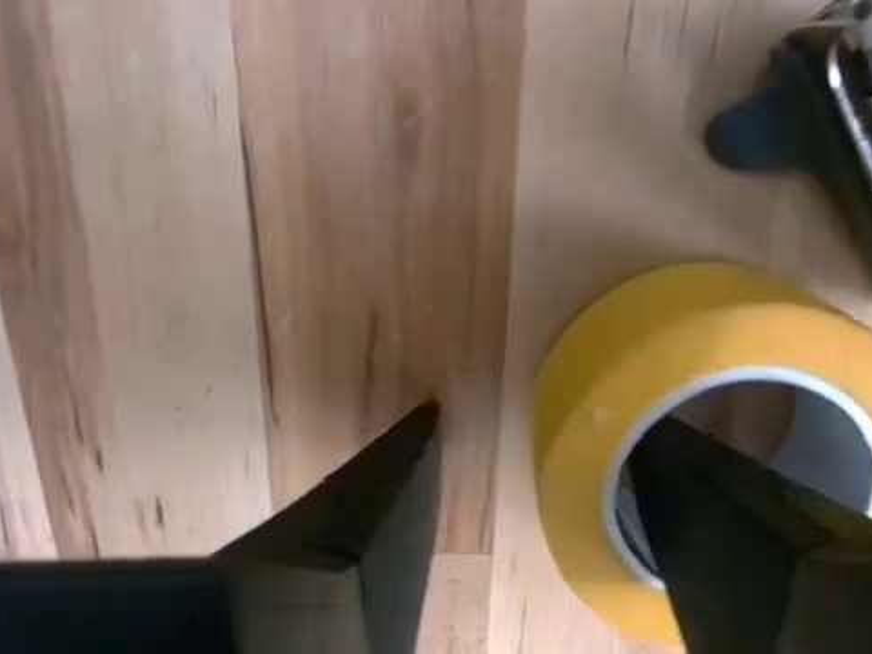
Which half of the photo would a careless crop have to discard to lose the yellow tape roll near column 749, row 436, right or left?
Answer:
Right
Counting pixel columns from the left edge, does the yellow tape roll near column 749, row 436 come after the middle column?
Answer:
Yes
